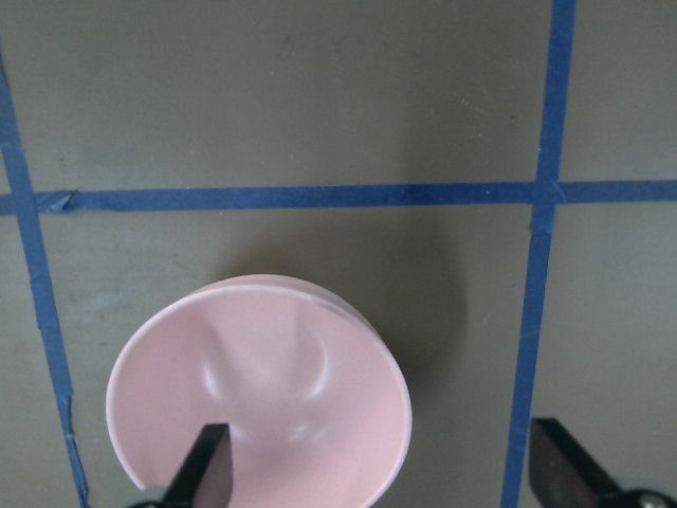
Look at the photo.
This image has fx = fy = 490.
> distance gripper fingertips→the small deep pink bowl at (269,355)?
[a] 12 mm
[b] 95 mm
[c] 23 mm
[d] 47 mm
b
